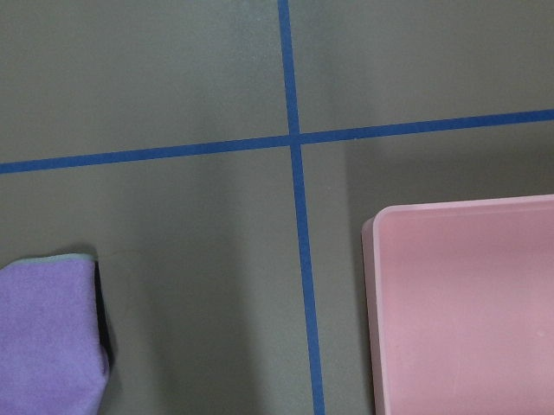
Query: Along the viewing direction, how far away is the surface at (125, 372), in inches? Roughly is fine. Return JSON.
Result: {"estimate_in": 15}
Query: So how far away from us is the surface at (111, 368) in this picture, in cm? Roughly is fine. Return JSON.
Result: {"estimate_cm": 38}
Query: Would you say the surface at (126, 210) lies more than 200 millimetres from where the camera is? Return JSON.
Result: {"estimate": true}
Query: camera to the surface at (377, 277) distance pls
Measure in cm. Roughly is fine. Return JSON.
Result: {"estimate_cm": 27}
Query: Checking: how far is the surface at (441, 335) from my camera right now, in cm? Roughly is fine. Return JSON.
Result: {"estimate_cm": 37}
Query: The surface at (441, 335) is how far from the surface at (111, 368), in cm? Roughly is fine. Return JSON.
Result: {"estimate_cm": 31}
